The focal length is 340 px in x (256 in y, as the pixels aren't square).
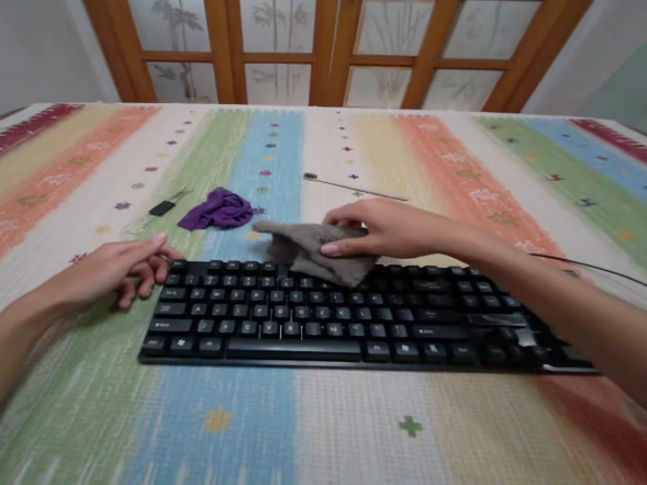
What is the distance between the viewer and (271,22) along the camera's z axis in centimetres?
159.4

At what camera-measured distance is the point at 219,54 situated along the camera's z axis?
170.0 centimetres

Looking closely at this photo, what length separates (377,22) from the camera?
1.634m

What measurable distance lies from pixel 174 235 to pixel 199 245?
0.132 feet

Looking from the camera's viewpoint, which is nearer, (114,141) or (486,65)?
(114,141)

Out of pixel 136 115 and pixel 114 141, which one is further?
pixel 136 115

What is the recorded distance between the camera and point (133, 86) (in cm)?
183.1

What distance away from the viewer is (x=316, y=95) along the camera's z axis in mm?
2032

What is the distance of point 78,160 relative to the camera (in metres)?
0.532

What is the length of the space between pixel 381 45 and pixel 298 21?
1.618 feet

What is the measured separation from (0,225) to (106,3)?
6.615ft

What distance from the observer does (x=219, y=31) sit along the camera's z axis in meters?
1.576

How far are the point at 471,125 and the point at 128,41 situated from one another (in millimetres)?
1993

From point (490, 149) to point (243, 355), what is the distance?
2.171 ft

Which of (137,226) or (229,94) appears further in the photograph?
(229,94)

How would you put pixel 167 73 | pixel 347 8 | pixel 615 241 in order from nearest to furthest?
pixel 615 241 → pixel 347 8 → pixel 167 73

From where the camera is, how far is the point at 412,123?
759mm

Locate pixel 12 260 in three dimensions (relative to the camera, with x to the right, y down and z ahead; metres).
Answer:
(-0.365, 0.031, 0.369)

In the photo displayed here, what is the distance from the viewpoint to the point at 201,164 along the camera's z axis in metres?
0.551

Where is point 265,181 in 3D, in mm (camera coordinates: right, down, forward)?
(-93, -130, 529)

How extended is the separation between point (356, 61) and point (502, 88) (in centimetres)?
90.7

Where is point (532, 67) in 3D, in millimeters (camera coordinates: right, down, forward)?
(1187, -1324, 1907)

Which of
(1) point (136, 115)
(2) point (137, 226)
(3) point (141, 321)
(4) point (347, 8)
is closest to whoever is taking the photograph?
(3) point (141, 321)
